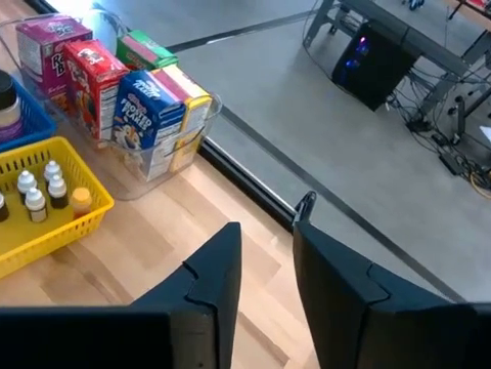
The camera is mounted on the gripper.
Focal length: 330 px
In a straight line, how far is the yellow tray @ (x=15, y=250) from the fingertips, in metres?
0.279 metres
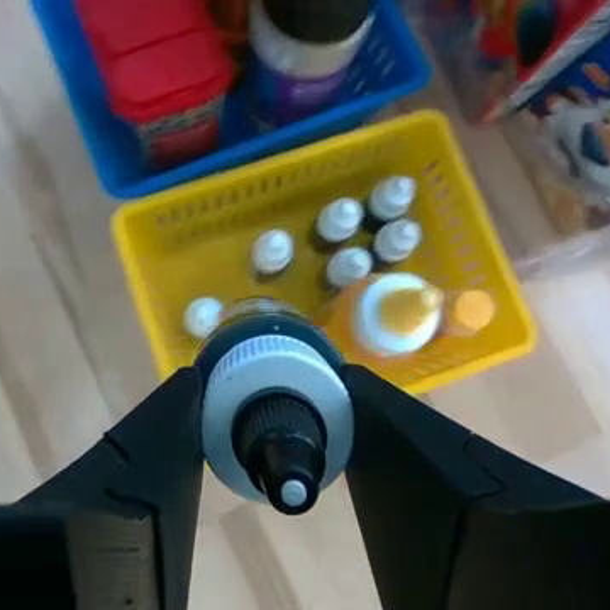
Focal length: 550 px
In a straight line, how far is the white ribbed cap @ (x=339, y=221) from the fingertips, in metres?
0.153 metres
